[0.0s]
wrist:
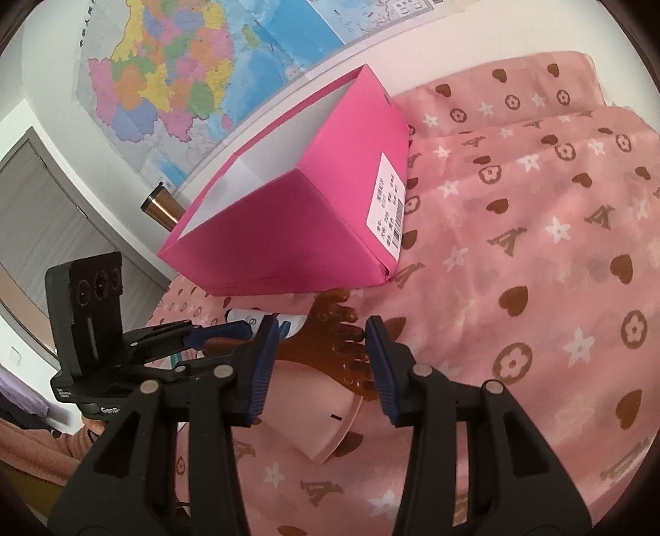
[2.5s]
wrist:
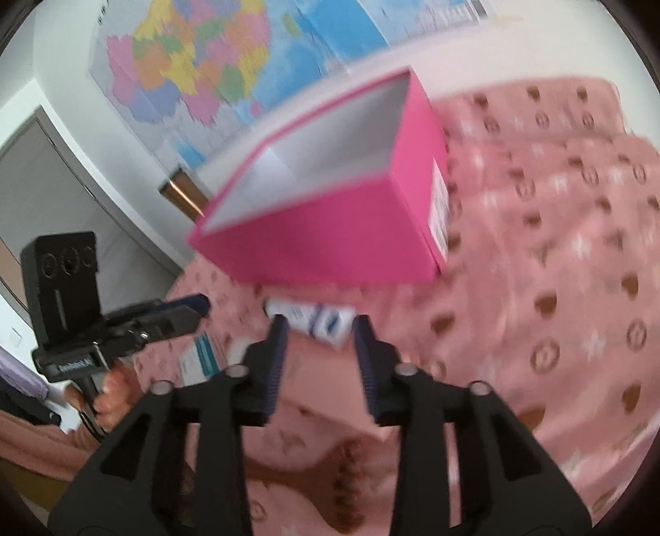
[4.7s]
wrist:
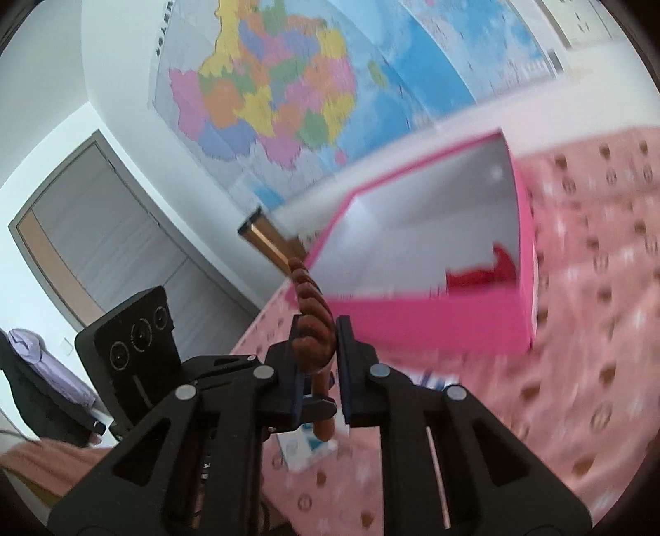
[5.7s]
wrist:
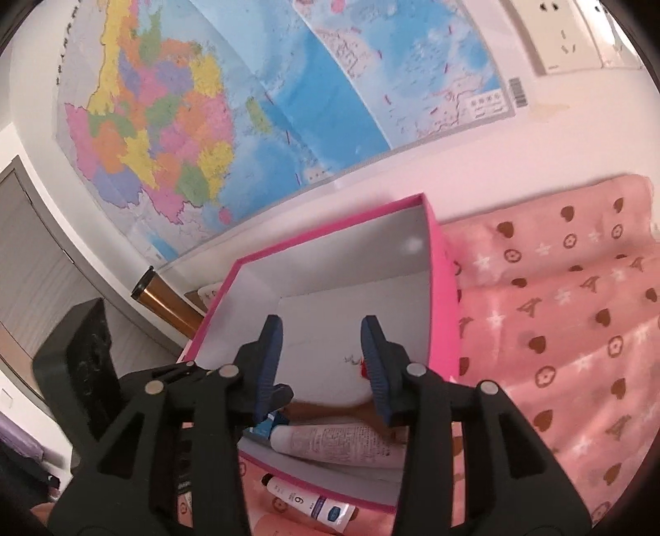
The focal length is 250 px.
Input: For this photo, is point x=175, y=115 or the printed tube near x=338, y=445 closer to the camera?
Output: The printed tube near x=338, y=445 sits closer.
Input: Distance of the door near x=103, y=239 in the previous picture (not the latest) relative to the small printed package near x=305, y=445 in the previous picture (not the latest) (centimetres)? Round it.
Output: Looks like 155cm.
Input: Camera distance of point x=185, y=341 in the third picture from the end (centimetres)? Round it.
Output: Depth: 35cm.
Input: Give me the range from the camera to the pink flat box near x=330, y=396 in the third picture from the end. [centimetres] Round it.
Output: It's roughly 15cm from the lens.
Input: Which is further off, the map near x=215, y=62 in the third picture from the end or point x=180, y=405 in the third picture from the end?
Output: It would be the map near x=215, y=62 in the third picture from the end.
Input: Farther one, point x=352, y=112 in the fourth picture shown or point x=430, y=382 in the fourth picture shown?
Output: Farther: point x=352, y=112 in the fourth picture shown
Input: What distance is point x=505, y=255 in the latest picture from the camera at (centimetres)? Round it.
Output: Maybe 22cm.
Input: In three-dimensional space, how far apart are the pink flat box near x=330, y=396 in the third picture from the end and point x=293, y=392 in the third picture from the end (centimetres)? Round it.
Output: Approximately 3cm.
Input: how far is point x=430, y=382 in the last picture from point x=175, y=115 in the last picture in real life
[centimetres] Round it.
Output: Estimated: 38cm.
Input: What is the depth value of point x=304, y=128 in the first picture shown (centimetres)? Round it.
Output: Its depth is about 34cm.
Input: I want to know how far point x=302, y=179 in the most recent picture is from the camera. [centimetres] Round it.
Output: 29cm.
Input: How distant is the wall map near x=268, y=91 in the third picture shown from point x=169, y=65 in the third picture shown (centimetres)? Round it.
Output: That's roughly 38cm.
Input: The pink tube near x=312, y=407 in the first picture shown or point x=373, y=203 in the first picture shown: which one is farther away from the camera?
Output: Point x=373, y=203 in the first picture shown, by depth.
